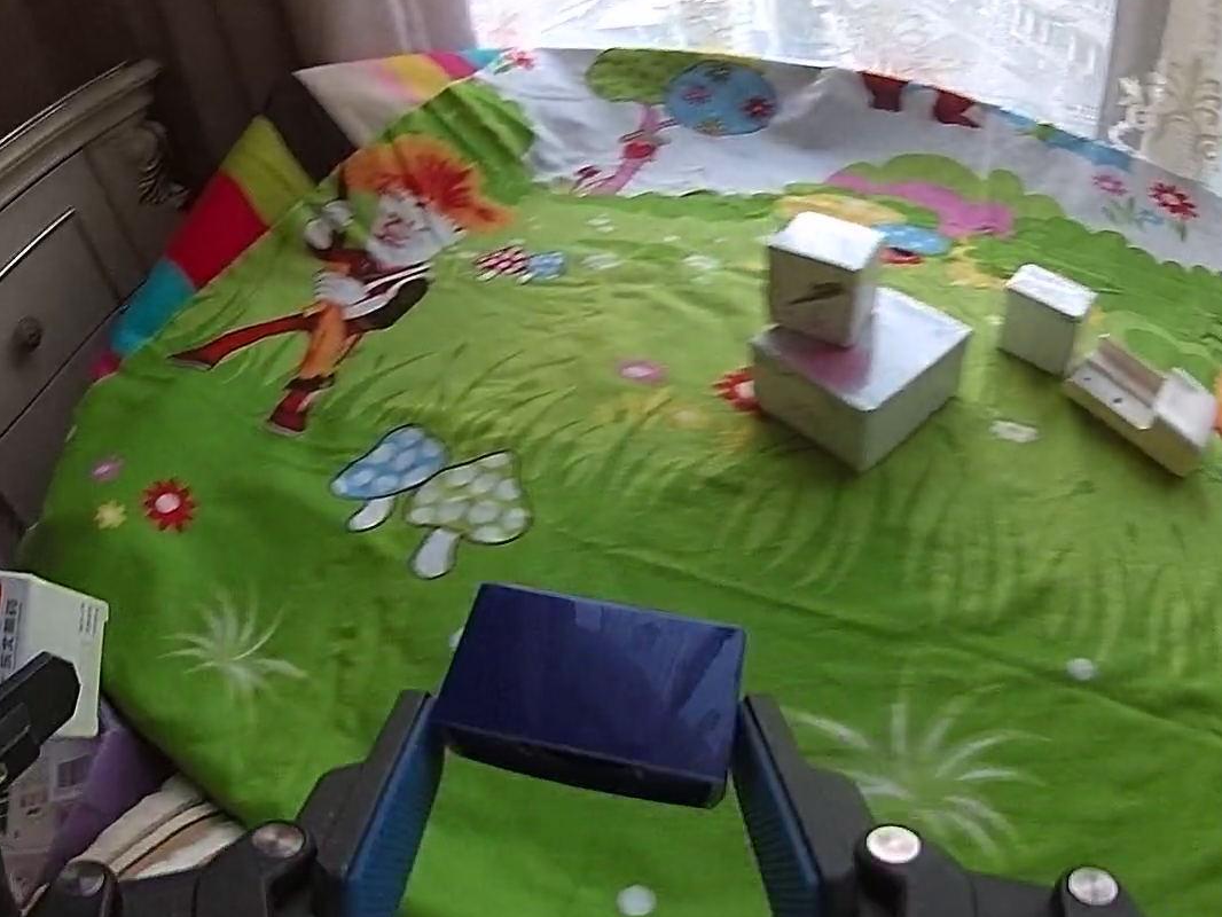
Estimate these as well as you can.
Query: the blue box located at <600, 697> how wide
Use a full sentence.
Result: Width-wise, the blue box located at <600, 697> comes in at 3.0 centimetres.
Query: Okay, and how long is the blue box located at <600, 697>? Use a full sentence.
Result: The true length of the blue box located at <600, 697>, not its pixel size, is 4.5 centimetres.
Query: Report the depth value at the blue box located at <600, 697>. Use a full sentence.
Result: Along the camera's viewing axis, the blue box located at <600, 697> is 10.5 centimetres out.
